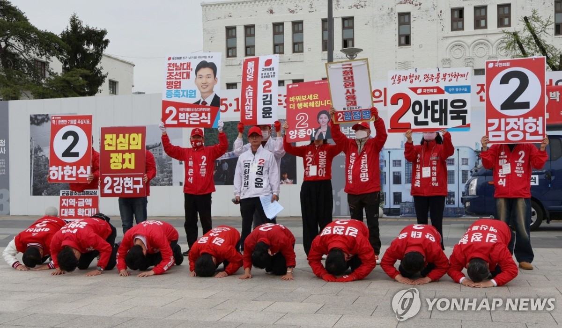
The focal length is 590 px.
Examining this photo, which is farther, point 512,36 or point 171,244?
point 512,36

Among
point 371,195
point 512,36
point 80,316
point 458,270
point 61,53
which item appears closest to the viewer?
point 80,316

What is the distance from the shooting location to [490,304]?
17.7 feet

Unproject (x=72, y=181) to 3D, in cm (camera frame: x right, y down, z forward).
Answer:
(-337, 29, 954)

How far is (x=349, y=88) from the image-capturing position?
311 inches

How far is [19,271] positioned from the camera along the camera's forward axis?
27.1 feet

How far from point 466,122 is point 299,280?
3052mm

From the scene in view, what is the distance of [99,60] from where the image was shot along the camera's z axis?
39969 millimetres

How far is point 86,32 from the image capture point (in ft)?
129

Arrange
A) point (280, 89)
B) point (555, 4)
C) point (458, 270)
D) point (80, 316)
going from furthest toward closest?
point (555, 4) > point (280, 89) > point (458, 270) > point (80, 316)

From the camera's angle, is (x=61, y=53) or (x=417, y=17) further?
(x=61, y=53)

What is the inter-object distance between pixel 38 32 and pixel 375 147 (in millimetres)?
31395

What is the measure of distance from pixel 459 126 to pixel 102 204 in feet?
47.1

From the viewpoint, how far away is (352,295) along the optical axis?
19.8 feet

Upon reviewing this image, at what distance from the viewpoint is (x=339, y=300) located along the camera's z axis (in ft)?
19.1

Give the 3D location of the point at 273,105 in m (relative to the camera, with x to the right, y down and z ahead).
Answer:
(-0.11, -0.87, 8.84)

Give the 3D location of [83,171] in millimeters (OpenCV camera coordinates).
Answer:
(-3189, 121, 9547)

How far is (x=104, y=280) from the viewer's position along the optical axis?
23.9 ft

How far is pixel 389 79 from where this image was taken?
841 cm

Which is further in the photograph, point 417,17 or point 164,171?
point 417,17

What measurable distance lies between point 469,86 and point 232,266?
12.9ft

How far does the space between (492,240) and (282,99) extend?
36.2 feet

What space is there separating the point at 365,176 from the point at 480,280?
7.28ft
